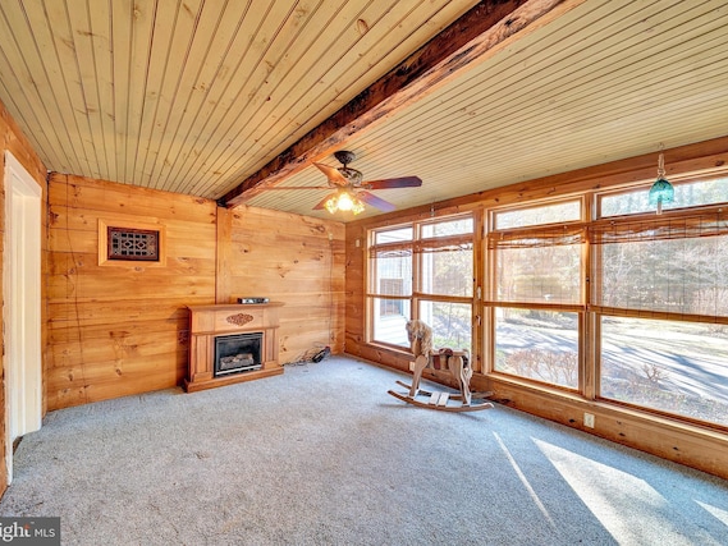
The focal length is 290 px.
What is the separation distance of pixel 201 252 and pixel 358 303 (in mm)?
2521

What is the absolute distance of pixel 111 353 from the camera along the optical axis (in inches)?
142

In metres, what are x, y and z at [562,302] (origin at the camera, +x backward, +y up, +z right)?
(-2.88, -0.30, 2.03)

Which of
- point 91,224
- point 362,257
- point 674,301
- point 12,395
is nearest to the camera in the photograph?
point 674,301

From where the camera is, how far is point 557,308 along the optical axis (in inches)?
114

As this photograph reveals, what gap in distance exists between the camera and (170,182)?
352cm

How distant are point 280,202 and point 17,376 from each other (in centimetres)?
304

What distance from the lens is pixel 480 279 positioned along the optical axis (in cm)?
352

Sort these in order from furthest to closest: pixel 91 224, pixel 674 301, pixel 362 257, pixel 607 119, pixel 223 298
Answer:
pixel 362 257 → pixel 223 298 → pixel 91 224 → pixel 674 301 → pixel 607 119

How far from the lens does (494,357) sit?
11.3 feet

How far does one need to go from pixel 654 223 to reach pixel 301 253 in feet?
14.4

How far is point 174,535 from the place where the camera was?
1679mm

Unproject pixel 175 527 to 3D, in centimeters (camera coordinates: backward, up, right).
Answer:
(-173, -143, -105)

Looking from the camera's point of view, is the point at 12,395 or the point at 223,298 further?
the point at 223,298

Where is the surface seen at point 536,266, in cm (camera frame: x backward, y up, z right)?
(-308, 7, 188)

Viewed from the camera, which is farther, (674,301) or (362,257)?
(362,257)

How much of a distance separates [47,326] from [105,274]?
0.70 meters

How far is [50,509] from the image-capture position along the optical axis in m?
1.88

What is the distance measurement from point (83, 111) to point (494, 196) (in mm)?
3599

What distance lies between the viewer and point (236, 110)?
1928 mm

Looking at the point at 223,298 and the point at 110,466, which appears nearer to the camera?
the point at 110,466

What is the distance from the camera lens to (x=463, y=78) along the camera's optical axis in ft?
5.04

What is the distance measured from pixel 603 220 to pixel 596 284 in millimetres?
596
